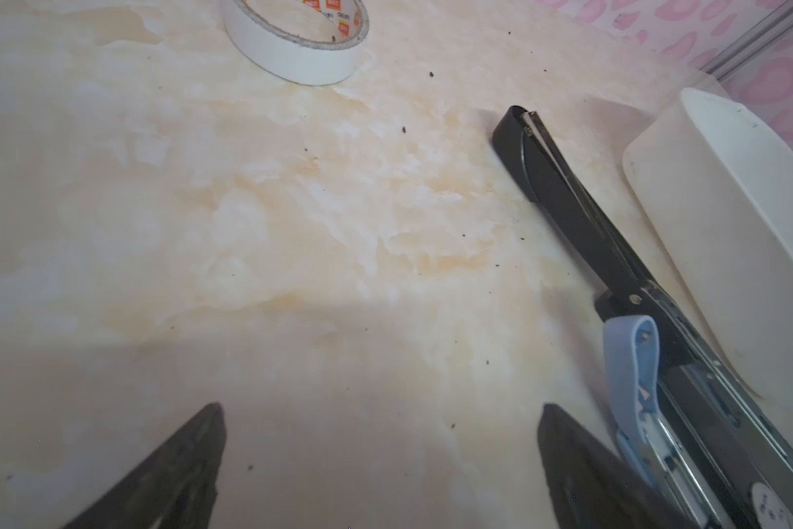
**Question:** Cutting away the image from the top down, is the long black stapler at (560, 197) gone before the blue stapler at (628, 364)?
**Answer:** yes

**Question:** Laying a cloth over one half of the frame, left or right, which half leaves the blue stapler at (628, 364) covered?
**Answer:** right

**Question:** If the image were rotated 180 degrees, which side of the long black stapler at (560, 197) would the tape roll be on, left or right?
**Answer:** right

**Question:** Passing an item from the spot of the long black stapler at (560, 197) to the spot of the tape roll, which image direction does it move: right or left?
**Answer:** left

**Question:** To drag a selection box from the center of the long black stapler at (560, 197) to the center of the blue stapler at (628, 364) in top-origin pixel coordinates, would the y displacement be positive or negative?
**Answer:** positive

